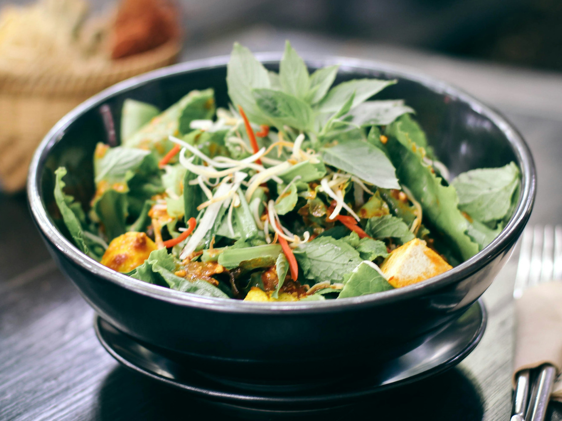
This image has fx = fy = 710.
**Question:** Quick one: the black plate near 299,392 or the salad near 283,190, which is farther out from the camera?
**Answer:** salad

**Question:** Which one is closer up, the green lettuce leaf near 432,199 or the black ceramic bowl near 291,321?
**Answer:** black ceramic bowl

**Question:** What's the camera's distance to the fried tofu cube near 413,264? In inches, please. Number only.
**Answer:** 11.5

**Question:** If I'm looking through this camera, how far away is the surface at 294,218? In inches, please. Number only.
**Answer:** 13.0

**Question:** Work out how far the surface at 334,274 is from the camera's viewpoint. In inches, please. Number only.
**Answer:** 11.9

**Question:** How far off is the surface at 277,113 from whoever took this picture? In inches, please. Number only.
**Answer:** 13.3

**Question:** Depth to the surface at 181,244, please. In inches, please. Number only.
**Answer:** 12.7

